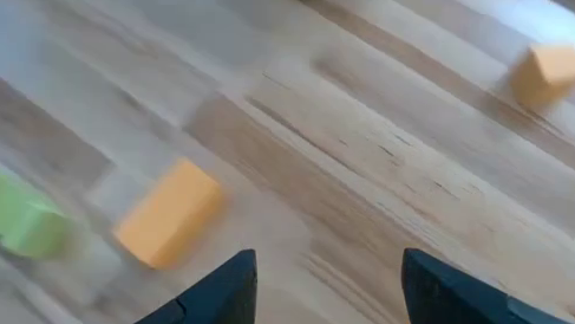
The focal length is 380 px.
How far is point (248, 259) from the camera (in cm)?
10.0
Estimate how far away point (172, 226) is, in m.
0.22
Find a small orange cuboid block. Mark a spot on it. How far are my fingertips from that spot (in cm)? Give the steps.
Where the fingertips would meet: at (336, 265), depth ≈ 10.9 cm
Small orange cuboid block: at (551, 70), depth ≈ 24.4 cm
Forward = object depth − fingertip depth = 24.4 − 10.9 = 13.5 cm
Right of the fingertips ≈ 15.3 cm
Down from the fingertips ≈ -10.2 cm
Distance = √(forward² + right² + down²) = √(13.5² + 15.3² + (-10.2)²) = 22.8 cm
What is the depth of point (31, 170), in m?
0.25
